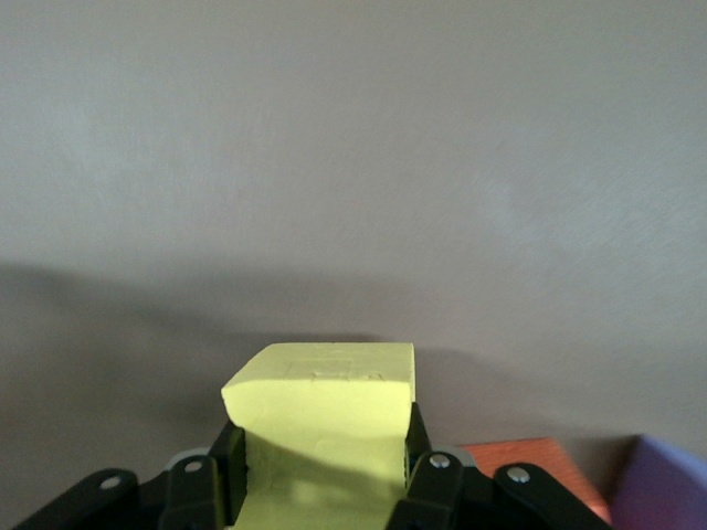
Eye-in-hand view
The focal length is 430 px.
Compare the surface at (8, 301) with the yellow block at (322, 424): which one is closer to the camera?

the yellow block at (322, 424)

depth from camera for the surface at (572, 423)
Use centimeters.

~21.1 cm

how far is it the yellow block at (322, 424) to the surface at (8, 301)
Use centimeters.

~23.7 cm

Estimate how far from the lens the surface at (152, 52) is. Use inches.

~9.3 in

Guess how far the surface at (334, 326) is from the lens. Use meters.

~0.227 m

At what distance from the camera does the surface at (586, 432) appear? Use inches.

~8.3 in

